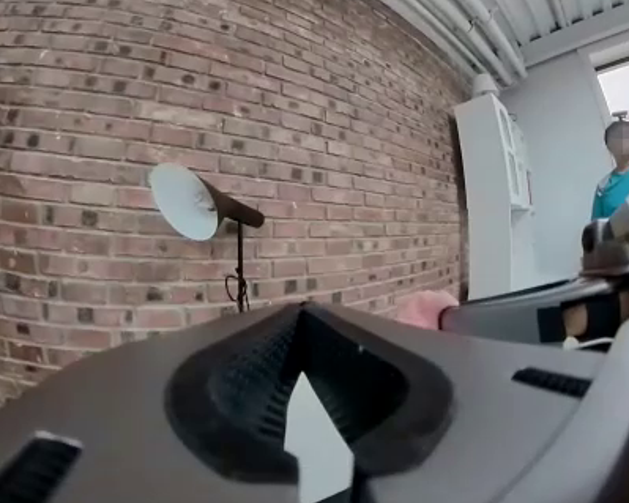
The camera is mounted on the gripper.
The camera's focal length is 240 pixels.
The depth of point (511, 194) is 43.3 inches.
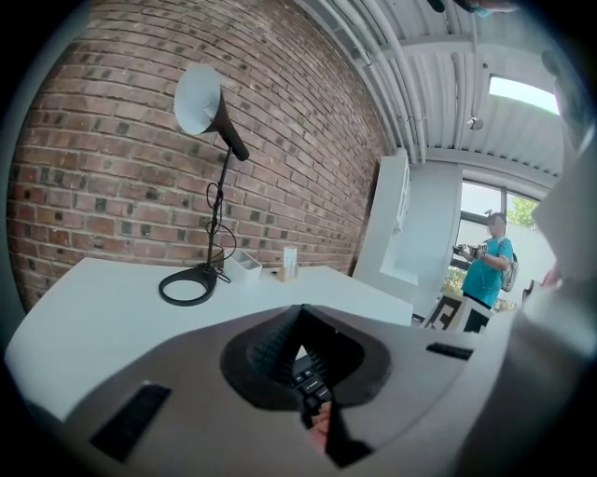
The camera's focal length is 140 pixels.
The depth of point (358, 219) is 51.1 inches.
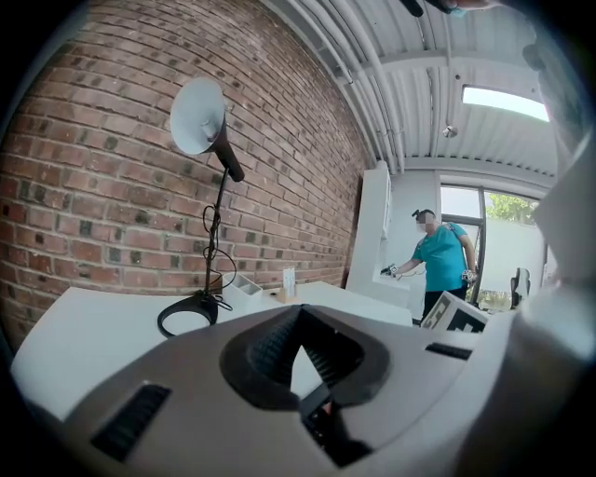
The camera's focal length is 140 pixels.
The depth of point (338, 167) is 42.2 inches.
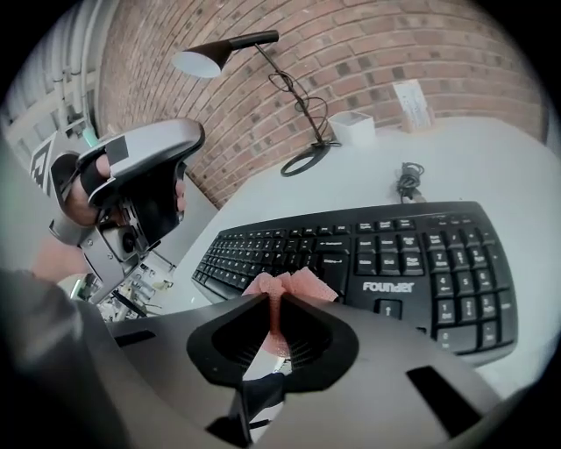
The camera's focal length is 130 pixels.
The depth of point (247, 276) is 6.5 inches.
